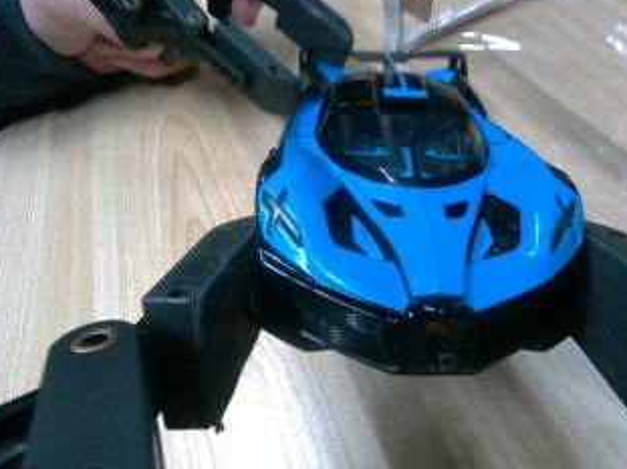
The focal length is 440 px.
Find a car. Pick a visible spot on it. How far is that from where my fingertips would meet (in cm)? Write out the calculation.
Where the fingertips would meet: pixel (402, 252), depth ~ 11.2 cm
Car: pixel (420, 224), depth ~ 7.9 cm
Ahead = object depth - fingertip depth = 7.9 - 11.2 = -3.3 cm
Right of the fingertips ~ 0.1 cm
Down from the fingertips ~ -0.7 cm
Total distance = sqrt(ahead**2 + right**2 + down**2) = sqrt((-3.3)**2 + 0.1**2 + (-0.7)**2) = 3.4 cm
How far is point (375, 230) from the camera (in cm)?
7.9
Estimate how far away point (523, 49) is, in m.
0.217
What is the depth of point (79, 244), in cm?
19.7
